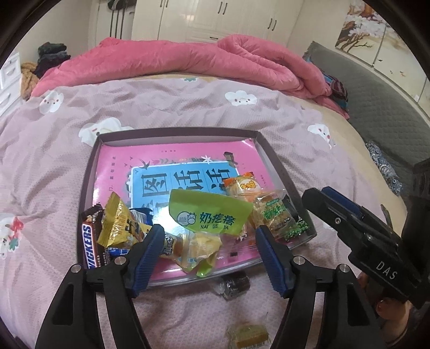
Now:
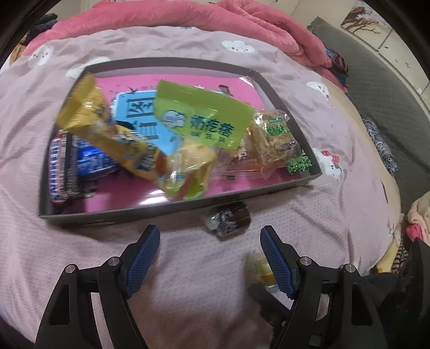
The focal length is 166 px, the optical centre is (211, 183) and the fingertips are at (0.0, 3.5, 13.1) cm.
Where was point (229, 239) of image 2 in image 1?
[233, 299]
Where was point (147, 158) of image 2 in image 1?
[168, 248]
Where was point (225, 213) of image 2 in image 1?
[230, 282]
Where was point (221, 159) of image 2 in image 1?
[225, 242]
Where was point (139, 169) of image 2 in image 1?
[161, 254]
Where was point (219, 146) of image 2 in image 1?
[224, 232]
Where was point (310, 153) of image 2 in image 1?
[306, 218]
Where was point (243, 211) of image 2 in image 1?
[244, 279]
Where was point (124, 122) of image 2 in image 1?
[143, 209]
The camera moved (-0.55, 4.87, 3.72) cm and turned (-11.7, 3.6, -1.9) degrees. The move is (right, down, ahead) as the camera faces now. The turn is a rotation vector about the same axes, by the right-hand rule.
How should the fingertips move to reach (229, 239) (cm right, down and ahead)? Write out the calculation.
Match in image 1: (233, 299)
Lens distortion: too large to triangulate
Depth ≈ 14.6 cm
Right of the camera ≈ 1.7 cm
Down from the camera ≈ 5.1 cm
Offset = (right, down, depth) − fingertips = (1.7, 5.1, 14.6) − (0.0, 3.5, 13.1) = (1.7, 1.6, 1.5) cm
Is that point where the fingertips would close? no
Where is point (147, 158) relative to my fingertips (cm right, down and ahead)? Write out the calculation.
Match in image 1: (168, 248)
Lens distortion: too large to triangulate
Depth ≈ 11.6 cm
Right of the camera ≈ -4.7 cm
Down from the camera ≈ -1.9 cm
Offset = (right, down, depth) − fingertips = (-4.7, -1.9, 11.6) − (0.0, 3.5, 13.1) = (-4.7, -5.4, -1.5) cm
Is that point where the fingertips would close? no
